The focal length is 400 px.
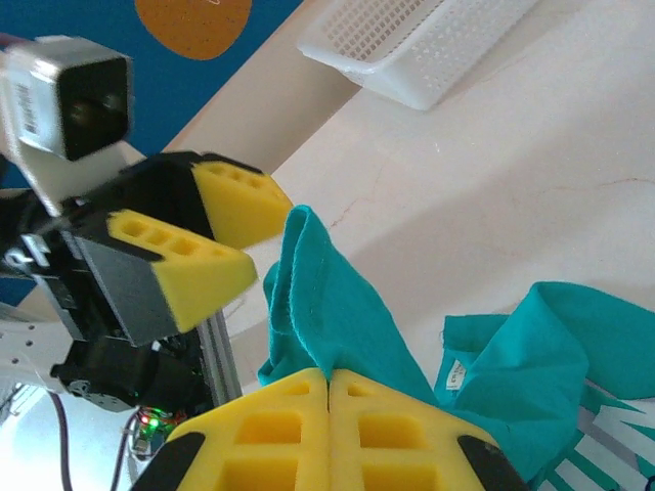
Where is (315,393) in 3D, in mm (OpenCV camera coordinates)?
(-2, 29, 78)

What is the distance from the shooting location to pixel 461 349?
0.30 m

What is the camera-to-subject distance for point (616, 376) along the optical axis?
0.727ft

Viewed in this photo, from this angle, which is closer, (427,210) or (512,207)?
(512,207)

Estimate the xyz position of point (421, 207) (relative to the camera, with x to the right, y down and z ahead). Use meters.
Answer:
(0.101, -0.041, 0.425)

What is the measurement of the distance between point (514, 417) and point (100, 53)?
0.884 feet

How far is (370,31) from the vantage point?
0.61m

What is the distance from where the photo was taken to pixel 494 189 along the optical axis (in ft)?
1.25

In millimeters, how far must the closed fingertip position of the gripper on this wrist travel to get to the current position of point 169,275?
90

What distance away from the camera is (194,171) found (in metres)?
0.22

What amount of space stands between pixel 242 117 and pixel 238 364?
1.287 feet

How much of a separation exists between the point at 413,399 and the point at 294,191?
524 millimetres

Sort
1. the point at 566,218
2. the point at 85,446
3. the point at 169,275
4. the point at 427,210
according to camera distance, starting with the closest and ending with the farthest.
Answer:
the point at 169,275, the point at 566,218, the point at 427,210, the point at 85,446

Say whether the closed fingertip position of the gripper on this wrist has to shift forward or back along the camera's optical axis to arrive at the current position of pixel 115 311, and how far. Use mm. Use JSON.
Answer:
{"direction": "forward", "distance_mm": 81}

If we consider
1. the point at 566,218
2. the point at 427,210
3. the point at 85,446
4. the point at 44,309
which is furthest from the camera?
the point at 44,309

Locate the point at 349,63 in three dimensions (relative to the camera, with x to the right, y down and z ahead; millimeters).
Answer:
(27, -201, 443)

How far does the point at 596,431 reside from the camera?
0.675ft

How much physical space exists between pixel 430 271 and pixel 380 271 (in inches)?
2.20

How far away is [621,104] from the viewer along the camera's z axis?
1.136ft

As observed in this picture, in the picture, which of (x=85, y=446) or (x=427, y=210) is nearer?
(x=427, y=210)

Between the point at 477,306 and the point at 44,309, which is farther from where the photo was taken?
the point at 44,309

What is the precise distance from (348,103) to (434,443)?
1.990 ft

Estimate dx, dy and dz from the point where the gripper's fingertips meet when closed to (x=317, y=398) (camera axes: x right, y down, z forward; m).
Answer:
(-0.003, -0.005, -0.019)

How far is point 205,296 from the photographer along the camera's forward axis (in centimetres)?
16.5

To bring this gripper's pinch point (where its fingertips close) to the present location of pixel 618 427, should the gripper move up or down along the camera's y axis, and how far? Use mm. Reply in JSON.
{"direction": "down", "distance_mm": 57}

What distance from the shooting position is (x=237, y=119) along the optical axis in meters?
0.65

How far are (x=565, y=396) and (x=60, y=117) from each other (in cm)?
27.8
